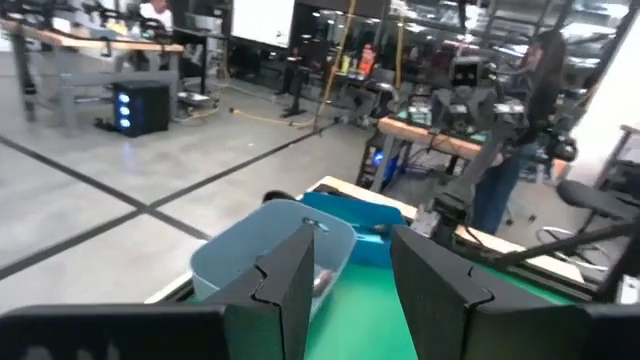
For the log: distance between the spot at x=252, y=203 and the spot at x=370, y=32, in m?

3.317 meters

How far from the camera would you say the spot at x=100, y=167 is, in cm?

240.5 centimeters

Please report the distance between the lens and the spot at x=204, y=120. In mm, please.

3746 millimeters

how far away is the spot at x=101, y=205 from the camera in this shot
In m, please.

2.006 meters

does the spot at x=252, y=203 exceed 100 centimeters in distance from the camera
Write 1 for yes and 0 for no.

1

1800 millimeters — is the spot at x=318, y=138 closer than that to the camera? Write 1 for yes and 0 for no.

0

